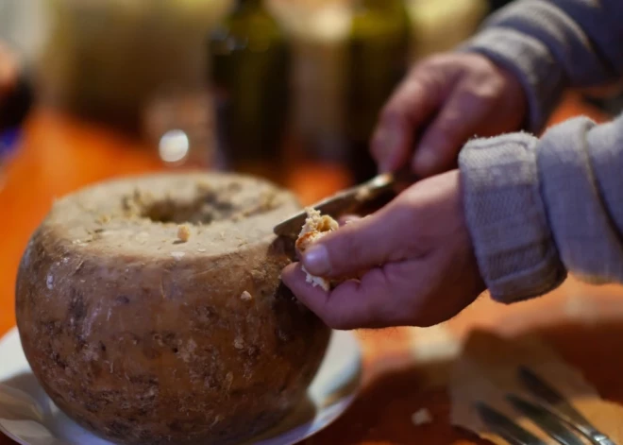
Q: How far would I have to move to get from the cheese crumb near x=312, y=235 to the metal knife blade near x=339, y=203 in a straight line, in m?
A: That's roughly 0.077 m.
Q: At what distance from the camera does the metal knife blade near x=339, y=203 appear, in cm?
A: About 70.1 cm from the camera.
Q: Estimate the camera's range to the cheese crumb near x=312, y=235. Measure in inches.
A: Depth: 24.8 in.
